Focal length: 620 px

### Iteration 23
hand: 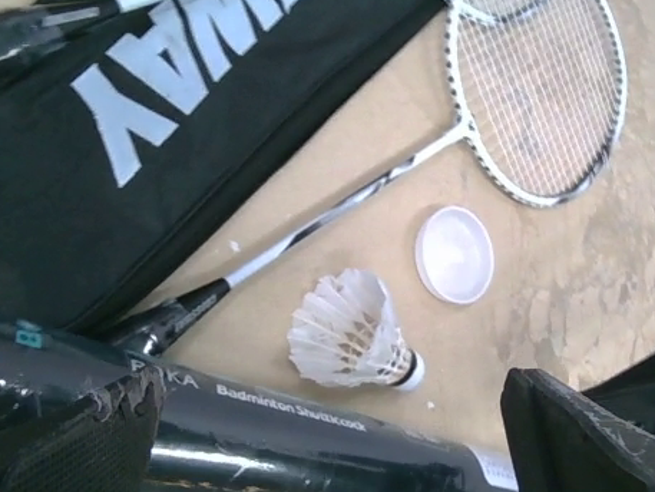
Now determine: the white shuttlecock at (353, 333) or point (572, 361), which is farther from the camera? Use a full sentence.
Between the white shuttlecock at (353, 333) and point (572, 361), the object deeper in the scene is point (572, 361).
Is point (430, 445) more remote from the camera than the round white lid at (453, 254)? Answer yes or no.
no
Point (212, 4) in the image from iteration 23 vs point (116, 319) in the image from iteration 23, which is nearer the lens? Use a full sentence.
Comparing how far point (212, 4) in the image from iteration 23 and point (116, 319) in the image from iteration 23 are from the camera, the nearer is point (116, 319) in the image from iteration 23.

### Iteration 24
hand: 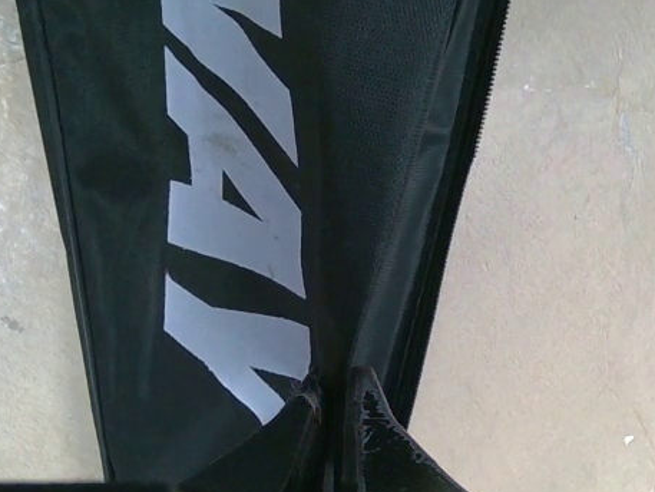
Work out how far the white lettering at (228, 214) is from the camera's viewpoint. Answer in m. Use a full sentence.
The depth at the white lettering at (228, 214) is 0.20 m.
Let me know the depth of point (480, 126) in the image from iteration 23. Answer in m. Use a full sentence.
Looking through the camera, point (480, 126) in the image from iteration 23 is about 0.46 m away.
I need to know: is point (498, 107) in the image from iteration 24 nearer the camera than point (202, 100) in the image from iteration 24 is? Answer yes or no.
no
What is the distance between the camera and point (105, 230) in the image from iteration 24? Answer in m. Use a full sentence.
The depth of point (105, 230) in the image from iteration 24 is 0.20 m.
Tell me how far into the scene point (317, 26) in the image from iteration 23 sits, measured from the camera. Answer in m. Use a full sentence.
The camera is separated from point (317, 26) in the image from iteration 23 by 0.39 m.
